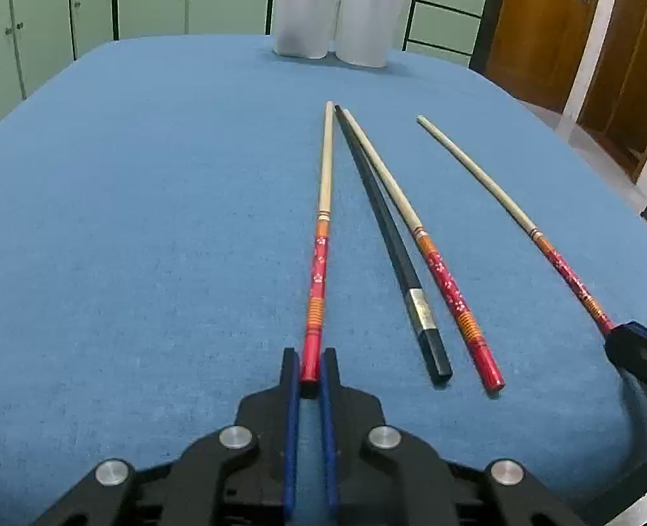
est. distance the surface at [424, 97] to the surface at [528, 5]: 261.8 centimetres
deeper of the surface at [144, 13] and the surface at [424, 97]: the surface at [144, 13]
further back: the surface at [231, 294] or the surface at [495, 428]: the surface at [231, 294]
